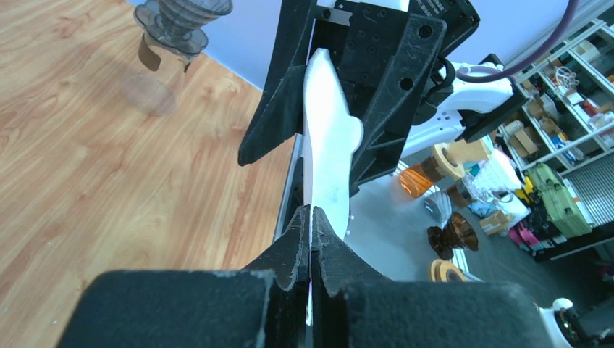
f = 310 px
Depth-wise, the spot at 33,199 exceeds the spot at 409,67 by 15.9 centimetres.
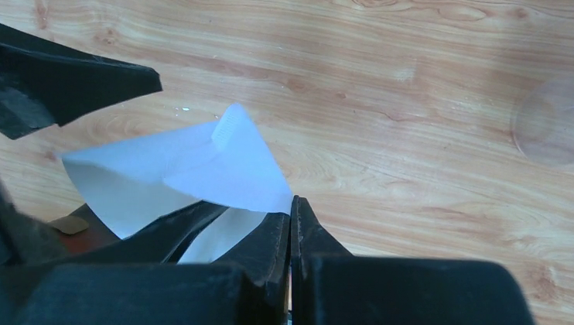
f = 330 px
Depth-wise, the spot at 58,159 exceeds the spot at 454,111 by 9.1 centimetres.
